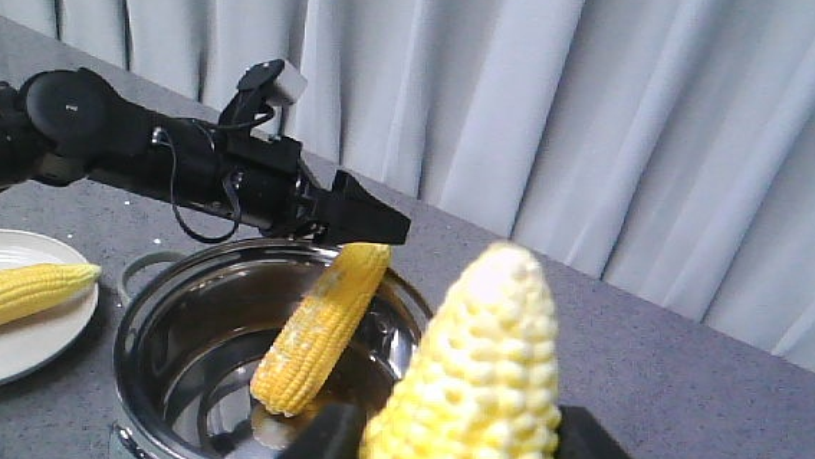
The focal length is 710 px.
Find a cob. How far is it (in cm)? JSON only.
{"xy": [30, 289], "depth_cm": 63.4}
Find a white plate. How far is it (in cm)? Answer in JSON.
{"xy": [30, 340], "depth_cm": 63.9}
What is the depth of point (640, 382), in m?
0.76
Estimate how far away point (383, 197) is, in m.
0.91
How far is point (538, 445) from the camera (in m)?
0.10
